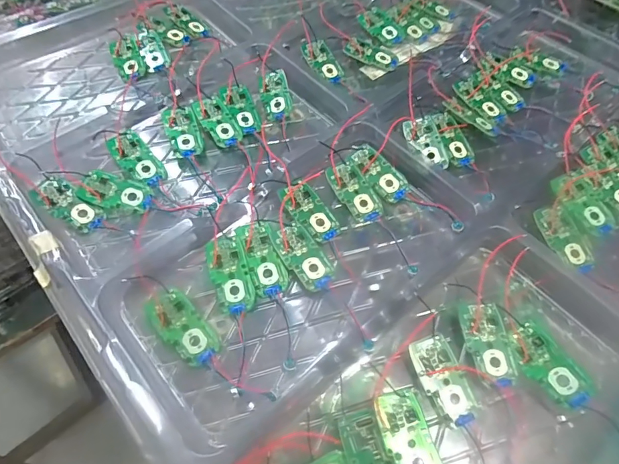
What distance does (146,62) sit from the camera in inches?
11.39

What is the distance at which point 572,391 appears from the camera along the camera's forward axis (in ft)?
0.588

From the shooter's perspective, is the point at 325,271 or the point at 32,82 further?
the point at 32,82

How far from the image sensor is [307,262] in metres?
0.212

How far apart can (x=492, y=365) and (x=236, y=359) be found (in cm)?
11.4

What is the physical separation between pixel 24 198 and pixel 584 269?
290 mm

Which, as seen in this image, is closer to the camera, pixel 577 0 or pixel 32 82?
pixel 32 82

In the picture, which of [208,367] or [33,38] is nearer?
[208,367]

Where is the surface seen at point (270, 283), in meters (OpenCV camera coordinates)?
(-0.019, 0.026, 0.211)

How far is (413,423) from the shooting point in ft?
0.574

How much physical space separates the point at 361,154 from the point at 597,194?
0.430 ft

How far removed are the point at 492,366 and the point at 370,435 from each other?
62mm

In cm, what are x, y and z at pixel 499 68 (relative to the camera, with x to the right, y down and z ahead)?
(12.9, -11.1, 29.0)

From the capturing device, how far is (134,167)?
24.3cm

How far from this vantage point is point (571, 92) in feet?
0.941

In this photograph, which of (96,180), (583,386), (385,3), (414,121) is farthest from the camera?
(385,3)

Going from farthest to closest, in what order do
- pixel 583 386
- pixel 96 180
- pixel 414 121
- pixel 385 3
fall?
pixel 385 3
pixel 414 121
pixel 96 180
pixel 583 386

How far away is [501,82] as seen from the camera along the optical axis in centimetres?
28.4

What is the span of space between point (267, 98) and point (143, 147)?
3.27 inches

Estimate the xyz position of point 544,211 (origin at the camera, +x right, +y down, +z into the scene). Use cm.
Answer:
(12.5, -1.1, 22.9)

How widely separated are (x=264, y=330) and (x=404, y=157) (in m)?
0.132

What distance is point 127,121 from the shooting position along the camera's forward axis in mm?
254

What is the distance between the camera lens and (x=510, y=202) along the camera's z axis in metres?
0.235
